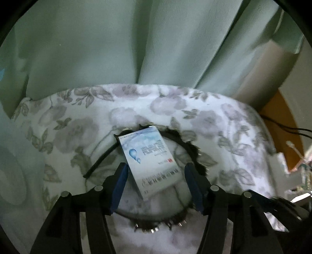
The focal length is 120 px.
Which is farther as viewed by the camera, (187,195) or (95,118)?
(95,118)

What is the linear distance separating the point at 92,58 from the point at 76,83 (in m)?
0.062

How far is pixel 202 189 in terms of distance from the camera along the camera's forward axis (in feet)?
0.252

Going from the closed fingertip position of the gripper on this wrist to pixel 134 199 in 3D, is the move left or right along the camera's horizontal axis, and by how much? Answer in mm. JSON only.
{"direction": "left", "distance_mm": 22}

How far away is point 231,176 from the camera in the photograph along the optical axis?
14.2cm

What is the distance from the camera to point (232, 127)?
0.195m

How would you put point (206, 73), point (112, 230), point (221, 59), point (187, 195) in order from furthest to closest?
point (206, 73), point (221, 59), point (187, 195), point (112, 230)

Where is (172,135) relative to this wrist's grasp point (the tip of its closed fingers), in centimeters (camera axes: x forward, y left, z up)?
(3.4, -2.4, 3.2)

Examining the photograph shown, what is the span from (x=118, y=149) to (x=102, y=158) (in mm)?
24

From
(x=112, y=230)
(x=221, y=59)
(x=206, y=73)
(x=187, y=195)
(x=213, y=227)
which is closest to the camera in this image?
(x=213, y=227)

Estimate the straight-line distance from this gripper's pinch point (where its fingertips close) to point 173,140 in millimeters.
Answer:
48

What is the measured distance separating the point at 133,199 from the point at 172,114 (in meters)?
0.133

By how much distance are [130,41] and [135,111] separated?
112mm

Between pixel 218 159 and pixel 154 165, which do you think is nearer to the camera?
pixel 154 165

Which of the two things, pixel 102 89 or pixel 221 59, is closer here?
pixel 221 59

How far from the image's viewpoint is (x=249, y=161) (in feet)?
0.526

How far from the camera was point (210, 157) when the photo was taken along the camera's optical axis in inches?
6.09

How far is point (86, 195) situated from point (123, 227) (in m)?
0.065

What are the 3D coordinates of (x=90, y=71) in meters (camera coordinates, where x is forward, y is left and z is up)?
(0.158, 0.108, 0.105)

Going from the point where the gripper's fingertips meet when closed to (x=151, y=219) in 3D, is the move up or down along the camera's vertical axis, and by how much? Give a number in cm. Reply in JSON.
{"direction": "down", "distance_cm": 5.6}

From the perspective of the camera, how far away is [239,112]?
0.743 ft

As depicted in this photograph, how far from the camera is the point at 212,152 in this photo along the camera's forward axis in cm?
15.9

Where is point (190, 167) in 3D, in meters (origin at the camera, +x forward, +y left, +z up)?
(0.105, -0.033, -0.031)

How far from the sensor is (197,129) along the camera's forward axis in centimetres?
17.7

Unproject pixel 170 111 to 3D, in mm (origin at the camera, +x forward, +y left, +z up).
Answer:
(189, -25, 36)

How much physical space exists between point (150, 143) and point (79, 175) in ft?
0.315

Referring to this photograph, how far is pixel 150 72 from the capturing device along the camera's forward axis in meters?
0.172
